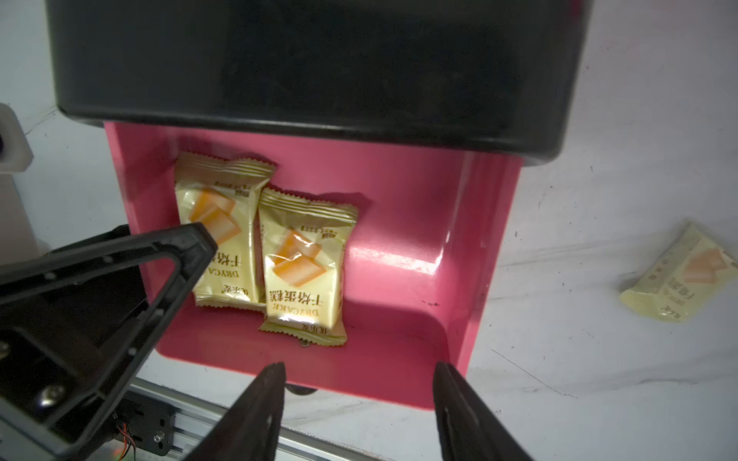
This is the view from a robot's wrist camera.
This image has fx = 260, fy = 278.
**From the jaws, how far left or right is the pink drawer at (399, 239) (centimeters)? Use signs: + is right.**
2.0

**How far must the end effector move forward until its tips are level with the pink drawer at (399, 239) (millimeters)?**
66

